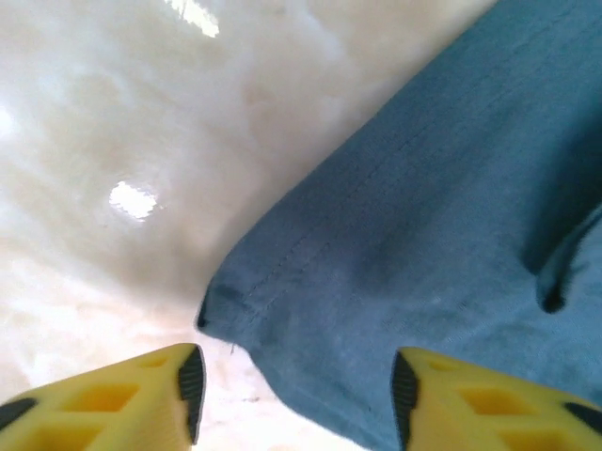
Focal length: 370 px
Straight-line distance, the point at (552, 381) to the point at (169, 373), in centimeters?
About 13.1 centimetres, straight-line.
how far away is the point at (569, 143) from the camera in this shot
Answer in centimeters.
I'd say 9.9 centimetres.
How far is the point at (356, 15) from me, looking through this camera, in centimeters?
Around 8.2 centimetres.
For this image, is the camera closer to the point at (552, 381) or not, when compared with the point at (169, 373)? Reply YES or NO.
NO.
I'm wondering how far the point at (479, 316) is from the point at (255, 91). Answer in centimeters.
Looks like 9.4 centimetres.
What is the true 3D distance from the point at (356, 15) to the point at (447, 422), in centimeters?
They're about 8.5 centimetres apart.
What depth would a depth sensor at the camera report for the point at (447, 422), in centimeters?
6.5 centimetres.
